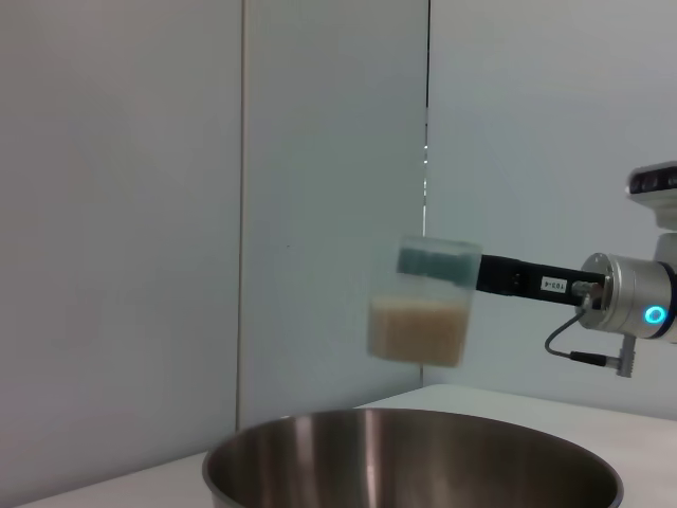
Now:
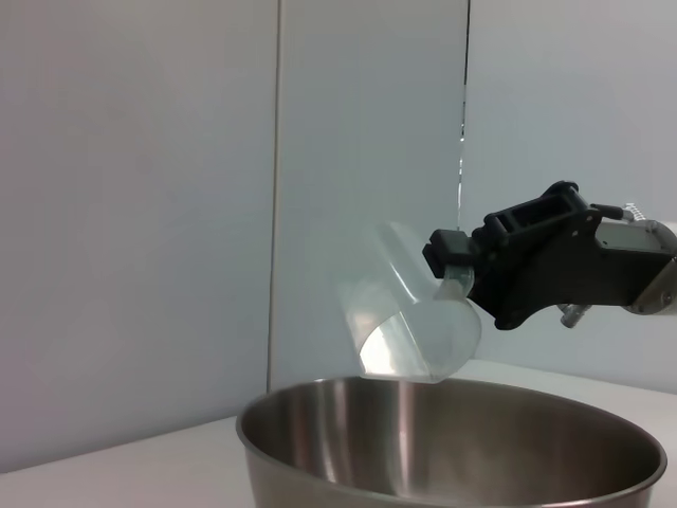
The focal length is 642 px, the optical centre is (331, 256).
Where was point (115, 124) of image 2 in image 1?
[77, 162]
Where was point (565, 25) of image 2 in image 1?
[520, 53]
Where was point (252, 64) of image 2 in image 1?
[214, 97]
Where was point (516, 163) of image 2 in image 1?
[478, 186]
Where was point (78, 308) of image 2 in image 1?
[41, 348]
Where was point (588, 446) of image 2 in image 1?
[550, 475]
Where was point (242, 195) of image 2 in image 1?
[207, 227]
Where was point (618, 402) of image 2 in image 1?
[582, 420]
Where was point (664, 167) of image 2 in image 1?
[619, 189]
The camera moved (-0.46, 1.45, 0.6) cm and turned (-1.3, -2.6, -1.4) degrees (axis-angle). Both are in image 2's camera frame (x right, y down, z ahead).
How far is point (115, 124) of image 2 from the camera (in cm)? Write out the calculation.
Same point in image 1: (77, 162)
Lens distortion: small
Without the rotation = (77, 162) rotated by (1.3, 2.6, 1.4) degrees = (112, 143)
Shift in y = 143 - 124 = 19 px
Pixels from centre = 143 - 256 = -113 px
Depth = (focal length × move down - pixels from centre × move ahead) / shift = (642 × 1.45 - (-113) × 0.6) / 19 = (930.9 - (-67.8)) / 19 = 998.7 / 19 = 52.6 cm
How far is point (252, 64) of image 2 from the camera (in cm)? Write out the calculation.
Same point in image 1: (214, 97)
Lens distortion: small
Without the rotation = (214, 97) rotated by (1.3, 2.6, 1.4) degrees = (247, 80)
Shift in y = 80 - 64 = 16 px
Pixels from centre = 80 - 256 = -176 px
Depth = (focal length × move down - pixels from centre × move ahead) / shift = (642 × 1.45 - (-176) × 0.6) / 16 = (930.9 - (-105.6)) / 16 = 1036.5 / 16 = 64.8 cm
